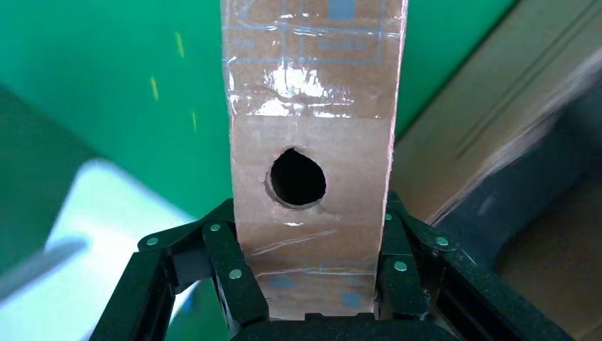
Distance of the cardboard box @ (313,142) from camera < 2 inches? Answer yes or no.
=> No
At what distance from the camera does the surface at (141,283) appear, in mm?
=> About 87 millimeters
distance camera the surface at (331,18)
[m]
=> About 0.083 meters
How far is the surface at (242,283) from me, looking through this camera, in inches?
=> About 3.4 inches
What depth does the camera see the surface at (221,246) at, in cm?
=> About 10.4 centimeters
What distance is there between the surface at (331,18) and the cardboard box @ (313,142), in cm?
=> About 3.4 centimeters
